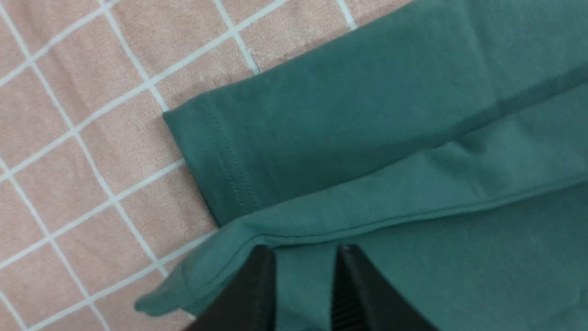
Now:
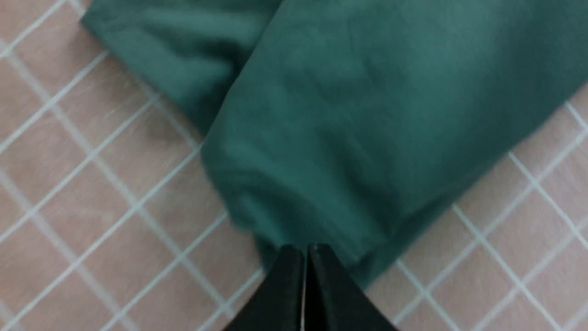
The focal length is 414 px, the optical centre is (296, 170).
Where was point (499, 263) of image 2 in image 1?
out of view
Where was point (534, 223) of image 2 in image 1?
out of view
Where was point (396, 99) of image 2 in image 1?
out of view
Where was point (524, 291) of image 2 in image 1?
out of view
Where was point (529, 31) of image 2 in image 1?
out of view
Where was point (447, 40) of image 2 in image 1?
out of view
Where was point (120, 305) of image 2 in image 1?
out of view
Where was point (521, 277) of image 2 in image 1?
out of view
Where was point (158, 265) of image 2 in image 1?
out of view
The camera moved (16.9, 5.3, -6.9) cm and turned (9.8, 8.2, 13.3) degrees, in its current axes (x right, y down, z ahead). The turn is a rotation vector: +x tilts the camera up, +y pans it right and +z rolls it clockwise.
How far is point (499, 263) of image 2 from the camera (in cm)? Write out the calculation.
In image 1: out of view, so can't triangulate
Estimated depth ≈ 26.9 cm
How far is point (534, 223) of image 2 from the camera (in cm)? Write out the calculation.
In image 1: out of view, so can't triangulate
Estimated depth ≈ 27.0 cm
